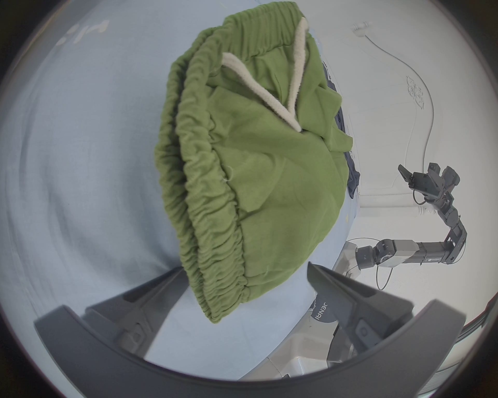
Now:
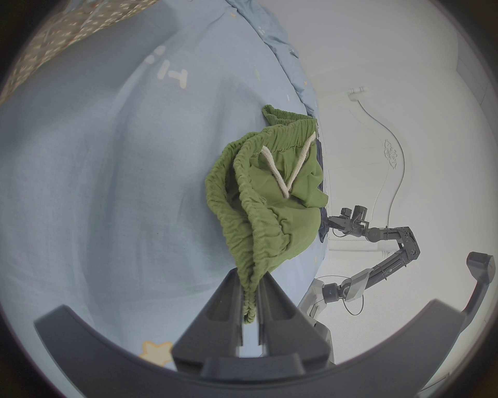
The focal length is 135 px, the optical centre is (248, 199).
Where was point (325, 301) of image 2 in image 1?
[359, 268]
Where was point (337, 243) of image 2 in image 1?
[368, 199]
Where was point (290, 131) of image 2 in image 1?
moved
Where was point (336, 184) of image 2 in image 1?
[360, 130]
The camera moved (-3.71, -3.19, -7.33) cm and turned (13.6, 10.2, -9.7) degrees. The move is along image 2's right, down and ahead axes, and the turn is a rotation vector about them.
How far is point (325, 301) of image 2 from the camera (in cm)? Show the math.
Same point in image 1: (359, 268)
Lens distortion: too large to triangulate
Depth ≈ 43.3 cm
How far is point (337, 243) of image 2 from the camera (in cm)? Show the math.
Same point in image 1: (368, 199)
Lens distortion: too large to triangulate
Depth ≈ 83.6 cm
